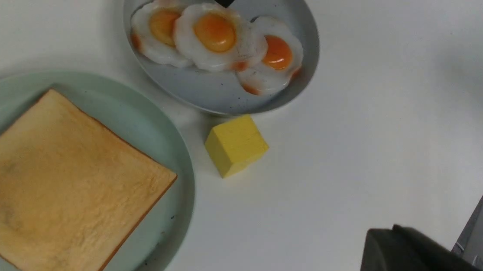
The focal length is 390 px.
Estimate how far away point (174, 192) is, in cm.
30.9
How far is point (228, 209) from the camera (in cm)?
32.0
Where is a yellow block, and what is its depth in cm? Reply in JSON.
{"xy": [236, 145], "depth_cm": 30.4}
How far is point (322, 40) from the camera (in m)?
0.41
